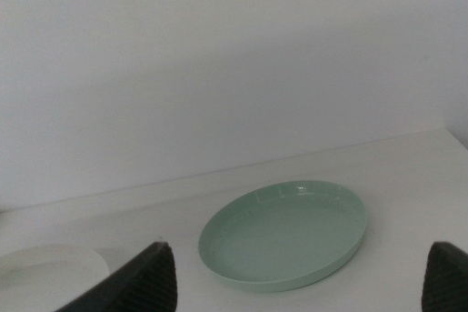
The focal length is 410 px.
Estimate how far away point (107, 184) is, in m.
0.67
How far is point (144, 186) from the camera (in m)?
0.67
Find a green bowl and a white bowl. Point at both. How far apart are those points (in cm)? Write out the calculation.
Green bowl: pixel (283, 236), depth ≈ 45.3 cm
White bowl: pixel (42, 267), depth ≈ 50.4 cm
Offset in the image plane ≈ 29.6 cm
Depth offset = 50.4 - 45.3 = 5.1 cm
Distance = √(offset in the image plane² + depth offset²) = √(29.6² + 5.1²) = 30.0 cm
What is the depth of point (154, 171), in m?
0.66
